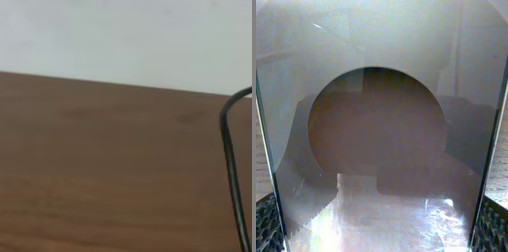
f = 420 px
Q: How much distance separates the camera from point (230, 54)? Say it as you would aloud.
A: Five hundred eighty-three millimetres.
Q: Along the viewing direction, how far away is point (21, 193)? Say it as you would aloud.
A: Three hundred ninety-nine millimetres.
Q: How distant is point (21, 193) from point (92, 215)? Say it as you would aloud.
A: Seventy-one millimetres.
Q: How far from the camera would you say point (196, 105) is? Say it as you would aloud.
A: Five hundred seventy millimetres.
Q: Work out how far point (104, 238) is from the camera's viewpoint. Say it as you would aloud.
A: Three hundred forty-two millimetres.
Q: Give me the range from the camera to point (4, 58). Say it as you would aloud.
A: Six hundred thirty-two millimetres.
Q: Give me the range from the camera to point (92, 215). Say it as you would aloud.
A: Three hundred sixty-nine millimetres.
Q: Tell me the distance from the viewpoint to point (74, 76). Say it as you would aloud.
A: Six hundred twenty-nine millimetres.
